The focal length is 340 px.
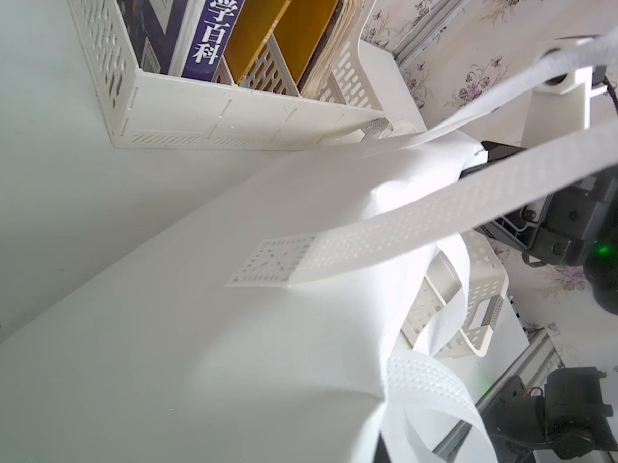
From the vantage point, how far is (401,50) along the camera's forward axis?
89.3 cm

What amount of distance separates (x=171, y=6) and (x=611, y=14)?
0.797 meters

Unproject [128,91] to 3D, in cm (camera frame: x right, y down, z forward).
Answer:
(-13.9, -10.3, 28.8)

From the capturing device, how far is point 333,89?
44.1 centimetres

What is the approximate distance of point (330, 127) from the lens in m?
0.451

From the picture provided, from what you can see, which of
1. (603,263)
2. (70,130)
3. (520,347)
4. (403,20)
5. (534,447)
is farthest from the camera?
(403,20)

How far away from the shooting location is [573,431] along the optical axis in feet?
1.238

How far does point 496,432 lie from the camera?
46.2 cm

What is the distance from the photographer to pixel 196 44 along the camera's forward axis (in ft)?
0.908

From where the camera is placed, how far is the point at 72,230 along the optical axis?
288mm

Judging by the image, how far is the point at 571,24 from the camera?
0.640m

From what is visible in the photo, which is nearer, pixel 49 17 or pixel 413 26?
pixel 49 17

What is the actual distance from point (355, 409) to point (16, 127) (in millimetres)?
341

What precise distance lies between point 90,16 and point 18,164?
14.5 cm

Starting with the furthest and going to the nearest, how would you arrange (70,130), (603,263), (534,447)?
(534,447) > (70,130) > (603,263)

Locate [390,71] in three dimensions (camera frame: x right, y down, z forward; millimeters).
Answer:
(195, -351, 783)

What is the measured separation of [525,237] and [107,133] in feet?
1.187

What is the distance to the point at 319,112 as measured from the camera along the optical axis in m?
0.407

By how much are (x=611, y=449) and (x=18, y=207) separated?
612 mm

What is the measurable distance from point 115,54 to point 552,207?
35.6 cm

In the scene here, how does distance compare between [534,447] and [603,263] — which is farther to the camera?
[534,447]

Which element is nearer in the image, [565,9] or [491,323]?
[491,323]

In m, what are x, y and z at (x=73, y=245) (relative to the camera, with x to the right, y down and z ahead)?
(-0.175, 0.010, 0.283)
